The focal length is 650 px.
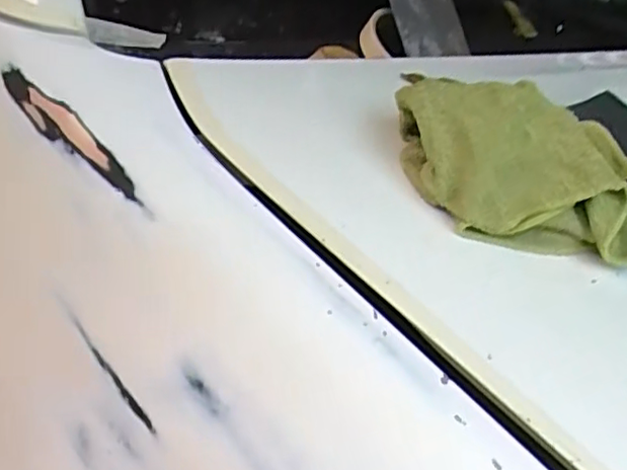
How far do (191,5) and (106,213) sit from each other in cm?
25.0

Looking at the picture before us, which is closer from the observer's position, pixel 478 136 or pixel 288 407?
pixel 288 407

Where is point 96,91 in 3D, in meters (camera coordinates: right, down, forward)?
(-0.153, -0.101, 0.451)

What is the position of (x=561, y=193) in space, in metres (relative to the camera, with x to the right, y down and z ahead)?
(0.125, -0.021, 0.332)

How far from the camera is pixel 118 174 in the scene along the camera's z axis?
1.208 ft

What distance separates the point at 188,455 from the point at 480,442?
0.140 meters

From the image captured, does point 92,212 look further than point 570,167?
Yes

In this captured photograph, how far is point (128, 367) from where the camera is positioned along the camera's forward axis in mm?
334

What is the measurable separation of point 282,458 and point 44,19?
0.357 meters

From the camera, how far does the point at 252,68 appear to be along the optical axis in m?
0.456

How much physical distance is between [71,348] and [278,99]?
0.235 metres

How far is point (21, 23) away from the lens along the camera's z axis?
45.8 cm

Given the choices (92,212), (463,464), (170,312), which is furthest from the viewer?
(92,212)

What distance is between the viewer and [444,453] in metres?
0.259

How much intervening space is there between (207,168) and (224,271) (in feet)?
0.220

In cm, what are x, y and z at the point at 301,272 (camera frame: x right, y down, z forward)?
(-0.6, 1.8, 31.3)

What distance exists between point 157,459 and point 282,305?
10.2cm

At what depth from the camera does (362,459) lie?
26.7 centimetres

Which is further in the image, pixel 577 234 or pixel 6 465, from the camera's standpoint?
pixel 6 465

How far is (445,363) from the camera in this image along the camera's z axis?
27.9 centimetres

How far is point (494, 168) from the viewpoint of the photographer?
0.336 m

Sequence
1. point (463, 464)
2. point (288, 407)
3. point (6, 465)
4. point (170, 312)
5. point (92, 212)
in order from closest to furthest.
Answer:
point (463, 464)
point (288, 407)
point (170, 312)
point (92, 212)
point (6, 465)

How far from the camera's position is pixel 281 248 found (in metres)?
0.324
